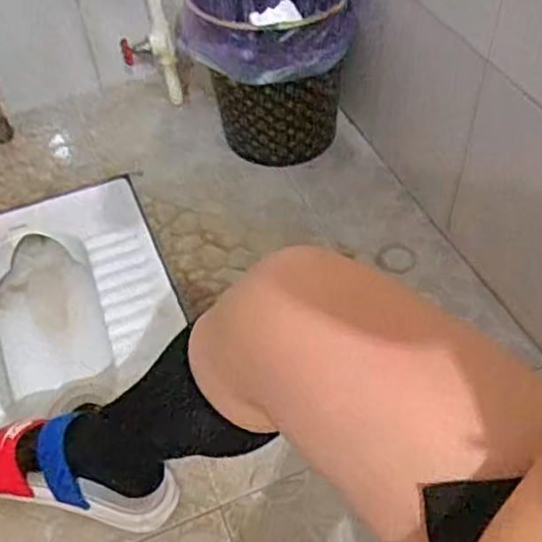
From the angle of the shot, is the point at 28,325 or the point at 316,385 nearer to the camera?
the point at 316,385

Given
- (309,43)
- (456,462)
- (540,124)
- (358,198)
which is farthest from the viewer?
(358,198)

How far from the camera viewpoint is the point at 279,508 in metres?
0.742

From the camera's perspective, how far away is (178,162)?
1.132 metres

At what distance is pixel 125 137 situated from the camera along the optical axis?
46.58 inches

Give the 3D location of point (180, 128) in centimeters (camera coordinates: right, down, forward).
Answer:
(-16.1, -25.4, 117.2)

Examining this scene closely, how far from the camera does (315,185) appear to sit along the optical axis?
1.057 m

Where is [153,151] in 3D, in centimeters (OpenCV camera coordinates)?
(-20.4, -20.8, 114.8)

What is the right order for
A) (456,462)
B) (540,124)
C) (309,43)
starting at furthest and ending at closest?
(309,43), (540,124), (456,462)

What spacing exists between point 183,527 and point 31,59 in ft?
2.840

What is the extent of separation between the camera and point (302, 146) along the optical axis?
1070 millimetres

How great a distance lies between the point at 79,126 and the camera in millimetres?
1256

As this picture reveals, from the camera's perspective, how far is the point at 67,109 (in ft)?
4.090

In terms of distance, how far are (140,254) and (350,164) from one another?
0.368 m

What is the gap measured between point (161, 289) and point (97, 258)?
0.431ft

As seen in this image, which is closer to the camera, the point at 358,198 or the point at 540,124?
the point at 540,124

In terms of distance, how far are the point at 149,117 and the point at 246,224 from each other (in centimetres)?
32.2

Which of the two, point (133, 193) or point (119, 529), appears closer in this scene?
point (119, 529)

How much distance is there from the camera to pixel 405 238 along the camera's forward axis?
98.0 centimetres

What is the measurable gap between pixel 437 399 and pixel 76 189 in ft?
2.774

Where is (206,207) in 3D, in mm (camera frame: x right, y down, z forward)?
(-102, -102, 1057)

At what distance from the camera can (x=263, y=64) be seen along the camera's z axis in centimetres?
93.1

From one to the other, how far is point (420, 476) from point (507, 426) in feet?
0.205
